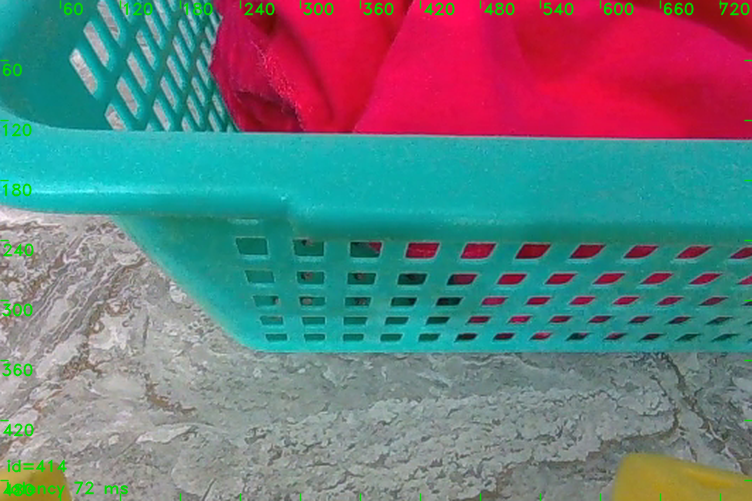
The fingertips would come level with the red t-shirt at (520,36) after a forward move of 9.5 centimetres.
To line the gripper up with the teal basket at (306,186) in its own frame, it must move 5.3 centimetres up.
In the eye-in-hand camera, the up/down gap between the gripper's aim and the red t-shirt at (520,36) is 6.7 centimetres up.
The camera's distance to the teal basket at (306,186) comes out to 6.8 centimetres.
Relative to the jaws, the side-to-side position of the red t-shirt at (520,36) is 5.0 centimetres right.
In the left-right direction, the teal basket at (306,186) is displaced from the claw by 0.5 centimetres left.
